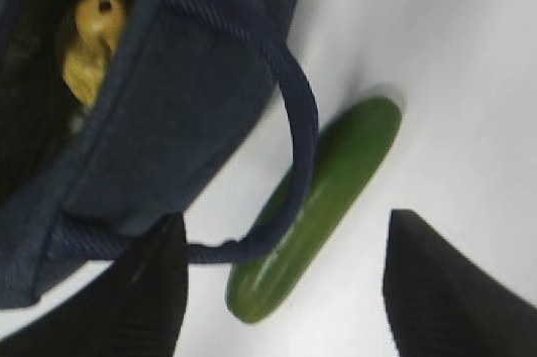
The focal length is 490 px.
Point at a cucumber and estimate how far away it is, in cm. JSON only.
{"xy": [319, 206], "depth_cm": 31.5}
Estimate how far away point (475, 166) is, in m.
0.34
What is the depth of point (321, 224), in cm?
31.5
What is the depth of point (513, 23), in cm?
33.7
